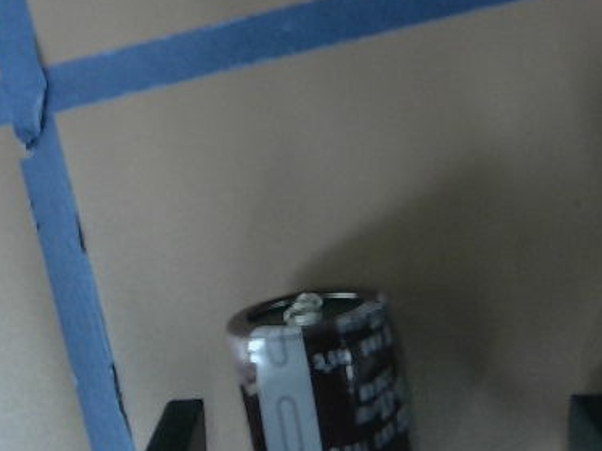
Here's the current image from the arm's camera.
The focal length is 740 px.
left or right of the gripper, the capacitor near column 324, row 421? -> Left
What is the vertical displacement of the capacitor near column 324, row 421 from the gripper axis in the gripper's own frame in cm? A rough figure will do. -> 2cm up
